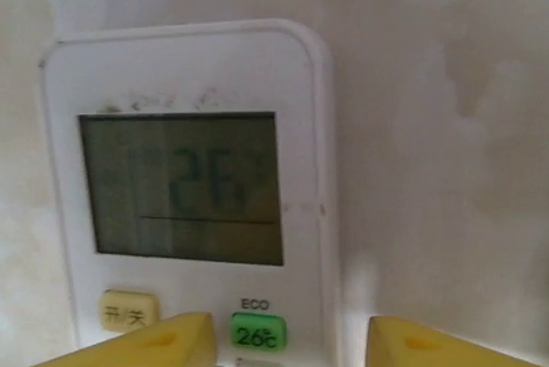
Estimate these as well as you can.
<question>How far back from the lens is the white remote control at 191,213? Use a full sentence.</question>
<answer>The z-distance from the camera to the white remote control at 191,213 is 0.090 m.</answer>
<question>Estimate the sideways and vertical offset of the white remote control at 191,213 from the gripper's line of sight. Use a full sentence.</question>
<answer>In the plane normal to the approach direction, the tool must move to align with the white remote control at 191,213 by 0.018 m left and 0.022 m up.</answer>
